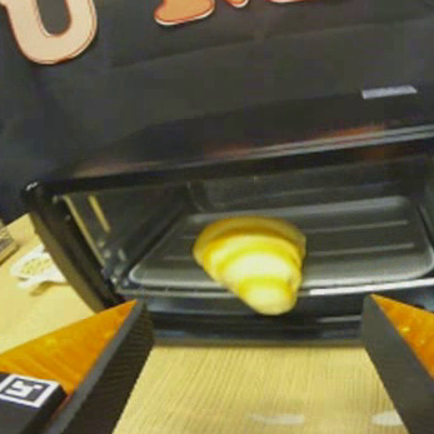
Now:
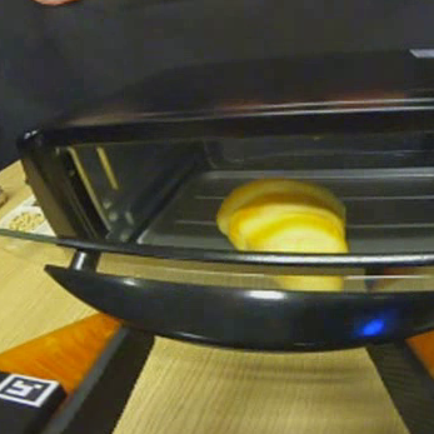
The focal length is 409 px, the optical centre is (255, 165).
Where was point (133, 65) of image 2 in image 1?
[127, 118]
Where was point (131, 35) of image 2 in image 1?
[123, 90]
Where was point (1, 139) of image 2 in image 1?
[9, 193]
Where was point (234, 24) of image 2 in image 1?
[215, 74]
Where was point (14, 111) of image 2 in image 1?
[20, 167]
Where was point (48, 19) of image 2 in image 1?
[44, 78]
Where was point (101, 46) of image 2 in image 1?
[96, 102]
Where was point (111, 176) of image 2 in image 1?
[103, 220]
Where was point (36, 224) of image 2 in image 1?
[45, 268]
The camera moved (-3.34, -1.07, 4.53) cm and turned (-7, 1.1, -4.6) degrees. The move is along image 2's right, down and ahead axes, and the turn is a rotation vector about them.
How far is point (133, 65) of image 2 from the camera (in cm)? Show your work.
In image 1: (127, 118)
Lens distortion: too large to triangulate
Depth by eye ~ 79.1 cm
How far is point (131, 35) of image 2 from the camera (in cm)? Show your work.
In image 1: (123, 90)
Lens distortion: too large to triangulate
Depth by eye ~ 75.1 cm
